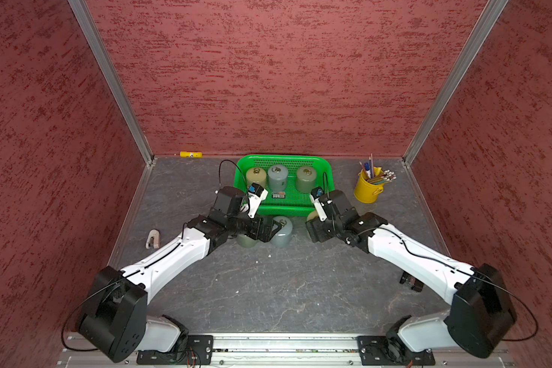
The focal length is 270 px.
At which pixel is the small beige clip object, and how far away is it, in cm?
(153, 236), 96.0 cm
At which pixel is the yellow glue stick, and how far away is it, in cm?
(193, 154), 124.3 cm
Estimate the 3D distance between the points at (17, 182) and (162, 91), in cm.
55.6
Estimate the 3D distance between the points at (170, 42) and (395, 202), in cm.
100.4
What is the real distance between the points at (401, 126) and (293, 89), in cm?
50.3
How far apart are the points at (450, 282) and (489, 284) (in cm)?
5.3
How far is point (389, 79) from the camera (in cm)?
97.7
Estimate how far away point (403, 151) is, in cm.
125.5
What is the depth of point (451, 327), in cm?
46.6
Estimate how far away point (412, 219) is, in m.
1.040
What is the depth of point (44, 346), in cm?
69.5
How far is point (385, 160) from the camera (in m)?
1.228
